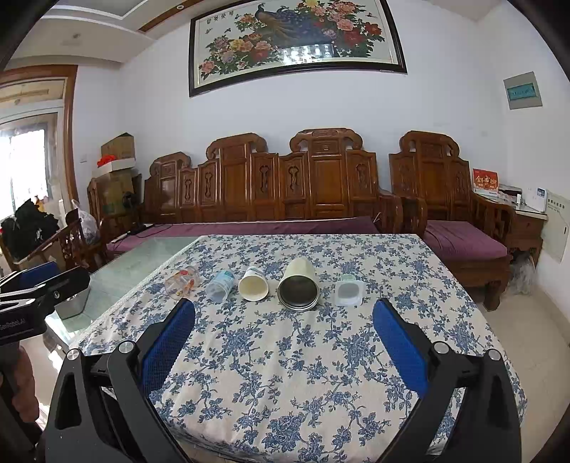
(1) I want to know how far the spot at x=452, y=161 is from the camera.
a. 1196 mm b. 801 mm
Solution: a
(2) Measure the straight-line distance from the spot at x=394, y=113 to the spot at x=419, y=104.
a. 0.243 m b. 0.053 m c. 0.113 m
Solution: a
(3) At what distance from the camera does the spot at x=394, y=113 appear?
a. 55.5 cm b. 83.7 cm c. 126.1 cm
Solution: c
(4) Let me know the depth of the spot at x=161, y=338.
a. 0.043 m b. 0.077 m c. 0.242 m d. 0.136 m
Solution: b
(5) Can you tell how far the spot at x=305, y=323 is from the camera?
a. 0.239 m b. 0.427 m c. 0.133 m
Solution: b
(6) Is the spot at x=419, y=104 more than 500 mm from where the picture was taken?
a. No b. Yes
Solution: b
